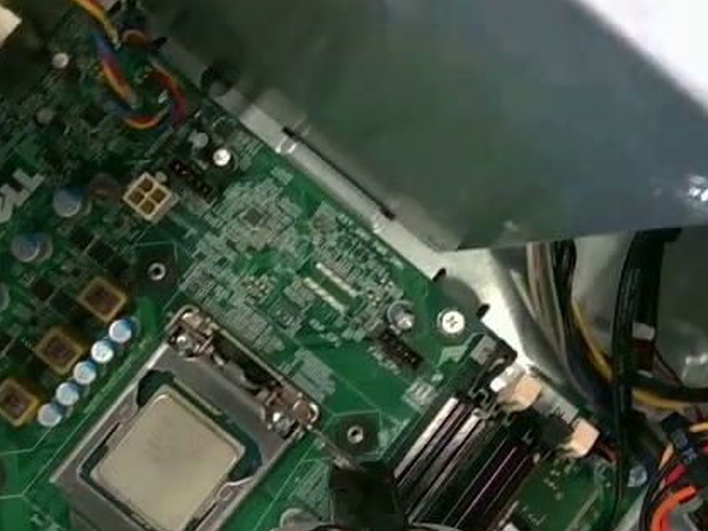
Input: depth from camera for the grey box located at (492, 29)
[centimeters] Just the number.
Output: 7.9
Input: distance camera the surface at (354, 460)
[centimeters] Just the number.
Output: 20.4
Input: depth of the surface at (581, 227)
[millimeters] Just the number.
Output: 115
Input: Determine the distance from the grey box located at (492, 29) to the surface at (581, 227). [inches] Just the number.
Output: 1.9
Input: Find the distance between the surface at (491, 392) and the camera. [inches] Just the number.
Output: 7.7
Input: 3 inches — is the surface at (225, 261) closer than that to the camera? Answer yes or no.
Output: no
